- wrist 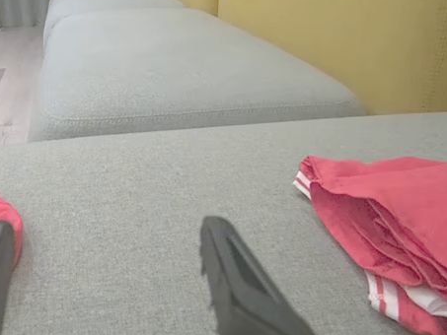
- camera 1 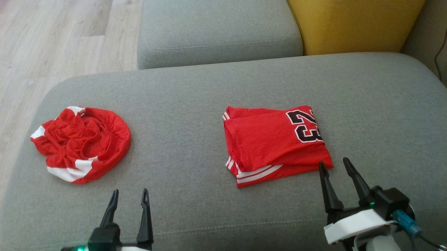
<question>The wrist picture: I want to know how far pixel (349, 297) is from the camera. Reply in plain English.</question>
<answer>The z-distance from the camera to pixel (349, 297) is 325 millimeters.</answer>
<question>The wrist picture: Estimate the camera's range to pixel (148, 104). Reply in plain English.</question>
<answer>Pixel (148, 104) has a depth from the camera of 778 millimeters.</answer>
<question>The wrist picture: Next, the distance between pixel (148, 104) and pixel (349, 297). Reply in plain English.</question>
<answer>The straight-line distance between pixel (148, 104) and pixel (349, 297) is 528 millimeters.</answer>
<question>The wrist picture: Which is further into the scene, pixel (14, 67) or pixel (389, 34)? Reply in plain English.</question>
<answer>Ranking pixel (14, 67) and pixel (389, 34) by depth, the farther comes out as pixel (14, 67).</answer>
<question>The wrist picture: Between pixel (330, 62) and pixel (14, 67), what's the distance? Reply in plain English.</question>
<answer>The distance of pixel (330, 62) from pixel (14, 67) is about 1879 millimeters.</answer>
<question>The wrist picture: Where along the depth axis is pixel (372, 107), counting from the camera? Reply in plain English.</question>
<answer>The range from the camera to pixel (372, 107) is 942 millimeters.</answer>
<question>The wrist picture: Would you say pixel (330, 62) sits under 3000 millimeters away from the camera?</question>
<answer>yes</answer>
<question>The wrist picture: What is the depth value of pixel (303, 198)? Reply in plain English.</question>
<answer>The camera is separated from pixel (303, 198) by 423 millimeters.</answer>
